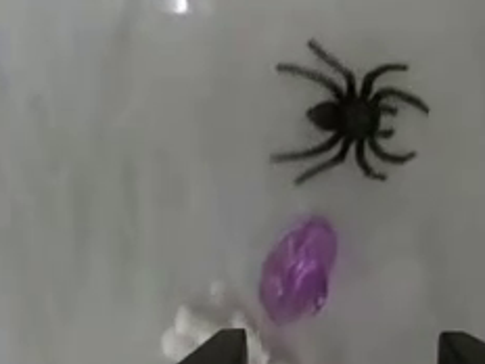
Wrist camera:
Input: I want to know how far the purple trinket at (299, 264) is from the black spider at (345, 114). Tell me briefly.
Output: Approximately 3.4 centimeters.
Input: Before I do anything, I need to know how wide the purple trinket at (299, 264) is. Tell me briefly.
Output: Around 1.5 centimeters across.
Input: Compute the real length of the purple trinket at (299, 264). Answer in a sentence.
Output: It's about 2.4 centimeters long.
